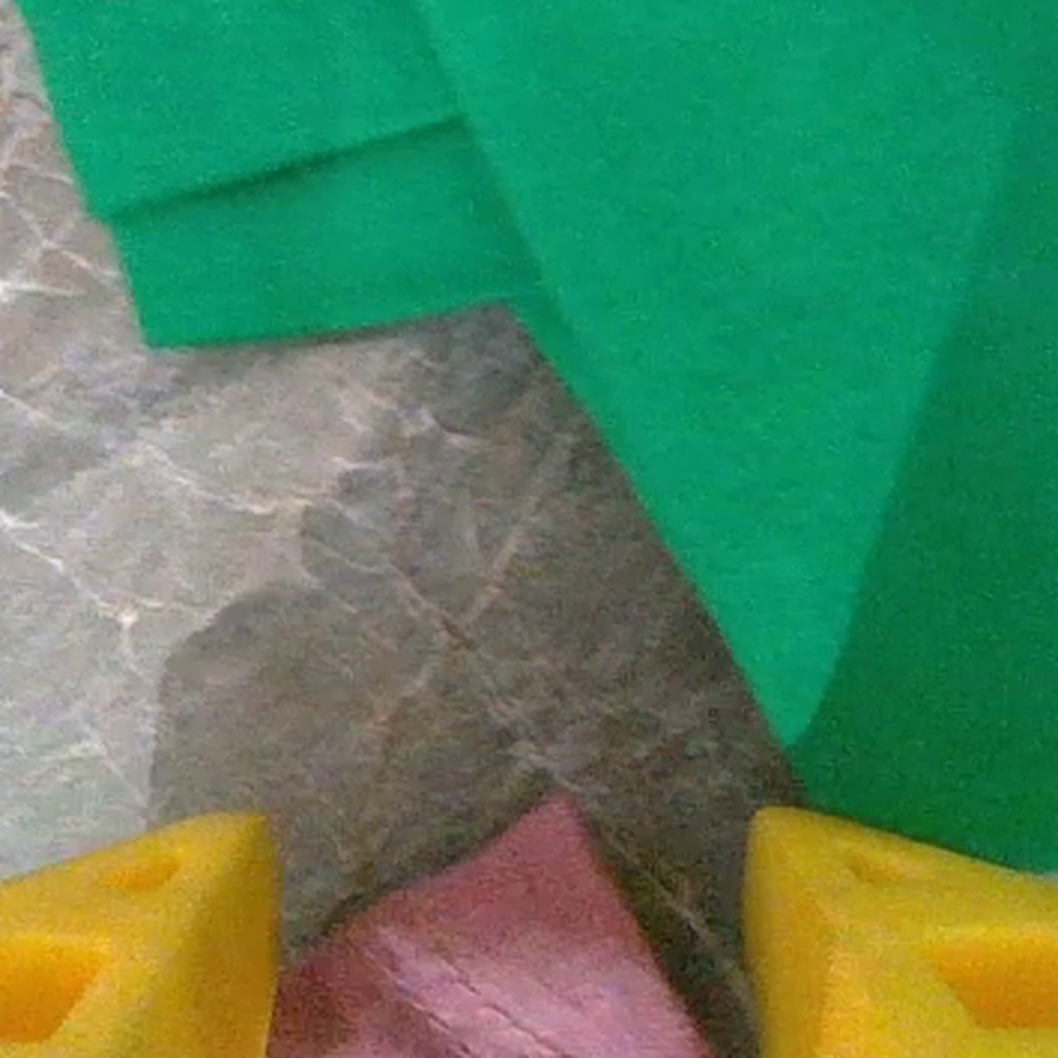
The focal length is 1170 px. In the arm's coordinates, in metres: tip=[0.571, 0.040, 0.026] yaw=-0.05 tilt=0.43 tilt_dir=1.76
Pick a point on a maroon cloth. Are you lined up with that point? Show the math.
Maroon cloth: pixel (497, 1008)
Going straight down, the gripper lands at: (510, 863)
Offset right in the picture ≈ -0.001 m
Offset up in the picture ≈ -0.010 m
Picture right, in the arm's axes = (cos(yaw), sin(yaw)) = (cos(-0.05), sin(-0.05)) = (0.999, -0.050)
Picture up, in the arm's axes = (-sin(yaw), cos(yaw)) = (0.050, 0.999)
Move = offset right × picture right + offset up × picture up = -0.001 × (0.999, -0.050) + (-0.010) × (0.050, 0.999) = (-0.001, -0.010) m
New position = tip + move = (0.571, 0.040) + (-0.001, -0.010) = (0.570, 0.030) m
Distance to move = √((-0.001)² + (-0.010)²) = 0.010 m
Lined up (within 0.02 m)? 0.010 < 0.02, so yes
